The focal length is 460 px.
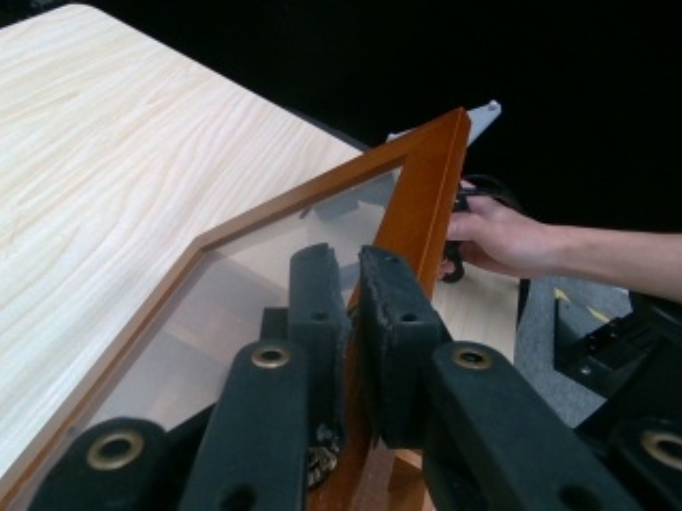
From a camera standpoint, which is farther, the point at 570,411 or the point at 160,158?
the point at 570,411

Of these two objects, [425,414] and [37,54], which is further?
[37,54]

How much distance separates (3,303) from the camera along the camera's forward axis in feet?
0.943

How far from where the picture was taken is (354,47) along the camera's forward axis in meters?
0.640

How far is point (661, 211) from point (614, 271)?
11.93 inches

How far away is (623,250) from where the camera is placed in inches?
15.82

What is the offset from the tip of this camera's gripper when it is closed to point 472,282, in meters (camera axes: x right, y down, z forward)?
(0.133, 0.020, 0.373)

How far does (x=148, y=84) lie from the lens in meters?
0.481

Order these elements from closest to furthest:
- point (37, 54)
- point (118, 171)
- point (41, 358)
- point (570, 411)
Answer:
point (41, 358)
point (118, 171)
point (37, 54)
point (570, 411)

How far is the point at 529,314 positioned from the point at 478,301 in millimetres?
1262

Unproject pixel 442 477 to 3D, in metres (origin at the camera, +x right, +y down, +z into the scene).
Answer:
(0.016, 0.036, 0.075)

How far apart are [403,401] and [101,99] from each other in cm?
47.3

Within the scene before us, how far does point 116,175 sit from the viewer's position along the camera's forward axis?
389 mm

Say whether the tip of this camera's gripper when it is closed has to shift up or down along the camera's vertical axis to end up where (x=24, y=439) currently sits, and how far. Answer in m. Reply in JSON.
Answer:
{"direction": "down", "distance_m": 0.099}

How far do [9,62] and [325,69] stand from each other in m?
0.399

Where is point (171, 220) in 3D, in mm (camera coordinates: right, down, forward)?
(-145, -30, 384)

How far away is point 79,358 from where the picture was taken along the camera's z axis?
0.944ft

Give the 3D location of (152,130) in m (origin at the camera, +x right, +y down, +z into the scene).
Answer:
(-0.186, -0.123, 0.441)

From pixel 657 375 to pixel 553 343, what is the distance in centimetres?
117.7

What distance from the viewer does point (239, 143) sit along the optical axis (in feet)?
1.574

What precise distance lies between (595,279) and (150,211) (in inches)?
15.25

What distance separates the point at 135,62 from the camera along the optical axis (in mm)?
494

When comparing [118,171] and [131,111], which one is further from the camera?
[131,111]

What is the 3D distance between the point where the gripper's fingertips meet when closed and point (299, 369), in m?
0.046

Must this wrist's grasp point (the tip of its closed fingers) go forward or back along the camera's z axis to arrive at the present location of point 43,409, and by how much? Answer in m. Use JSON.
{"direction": "forward", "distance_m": 0.148}

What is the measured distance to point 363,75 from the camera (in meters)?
0.659

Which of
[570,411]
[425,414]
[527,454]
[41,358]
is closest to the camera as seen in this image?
[527,454]
